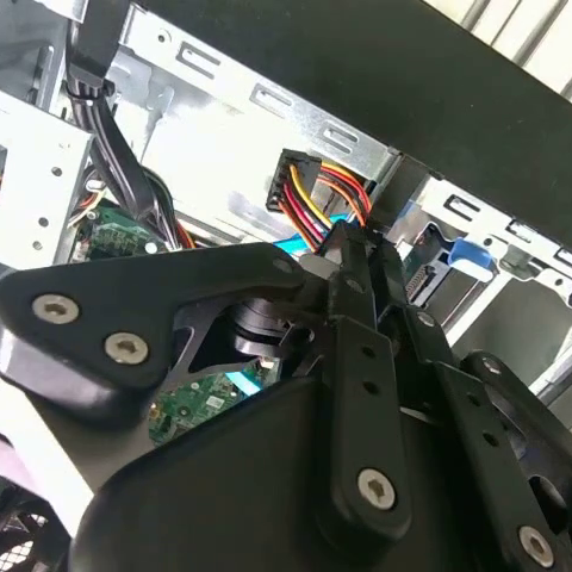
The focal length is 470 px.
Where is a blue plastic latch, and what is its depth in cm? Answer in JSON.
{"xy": [468, 259], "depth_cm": 17.1}
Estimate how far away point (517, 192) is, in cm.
14.7
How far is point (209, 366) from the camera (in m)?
0.10
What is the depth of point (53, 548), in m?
0.34
